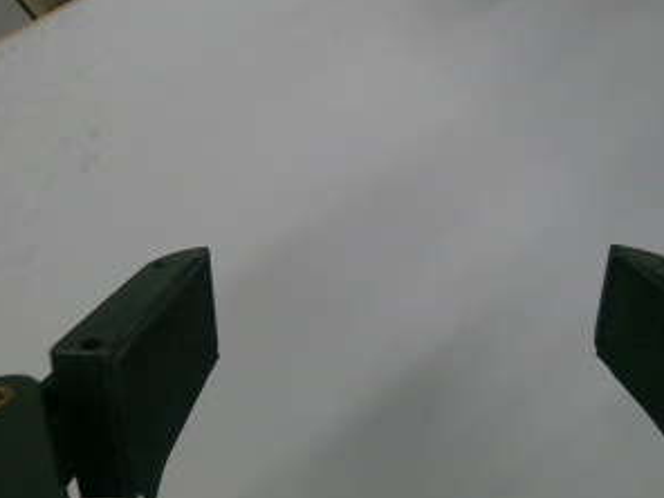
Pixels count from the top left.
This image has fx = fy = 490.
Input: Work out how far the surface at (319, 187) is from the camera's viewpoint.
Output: Approximately 20.4 centimetres.
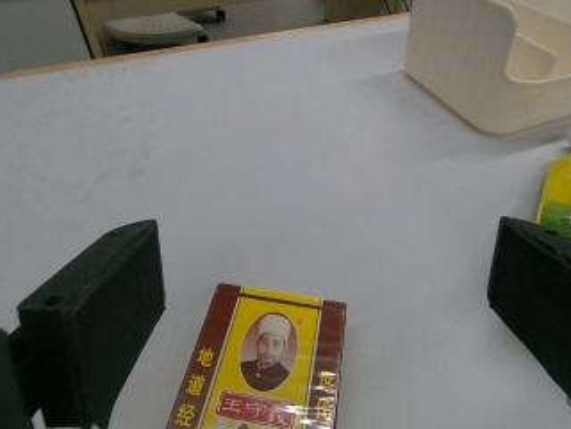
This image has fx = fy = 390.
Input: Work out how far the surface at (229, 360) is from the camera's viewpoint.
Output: Approximately 15.2 centimetres.
